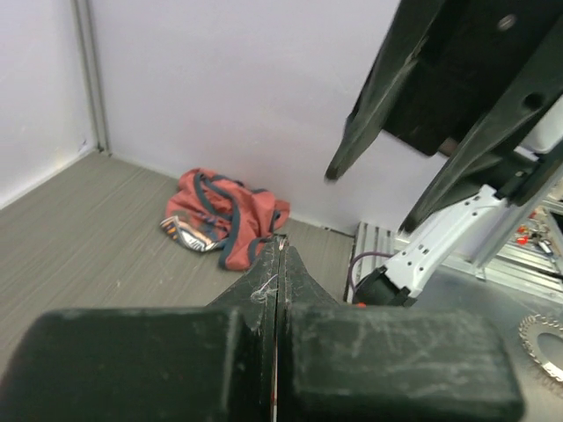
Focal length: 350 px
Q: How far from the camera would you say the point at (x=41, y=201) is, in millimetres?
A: 722 millimetres
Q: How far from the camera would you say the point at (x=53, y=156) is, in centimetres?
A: 80.9 centimetres
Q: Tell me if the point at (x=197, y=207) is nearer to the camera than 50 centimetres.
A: nope
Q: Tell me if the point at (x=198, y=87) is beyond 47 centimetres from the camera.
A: yep
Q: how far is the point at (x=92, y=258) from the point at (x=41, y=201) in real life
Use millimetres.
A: 209 millimetres
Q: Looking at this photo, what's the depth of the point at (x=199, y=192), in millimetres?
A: 741 millimetres
